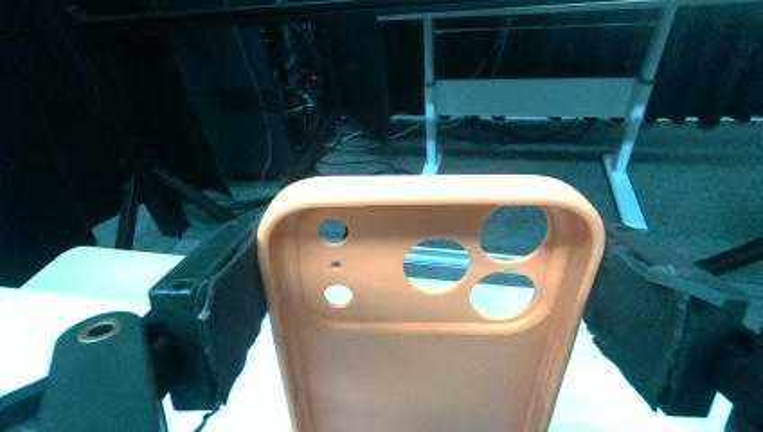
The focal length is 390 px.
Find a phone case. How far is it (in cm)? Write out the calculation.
Position in the image: (430, 306)
Opposite edges: (269, 303), (585, 303)
Apparent span = 585 - 269 = 316 px
Real span ≈ 7.1 cm
Depth = focal length * real span / apparent span = 390 * 7.1 / 316 = 8.8 cm
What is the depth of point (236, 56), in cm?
127.8
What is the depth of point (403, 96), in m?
2.013
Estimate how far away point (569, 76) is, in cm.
176.2
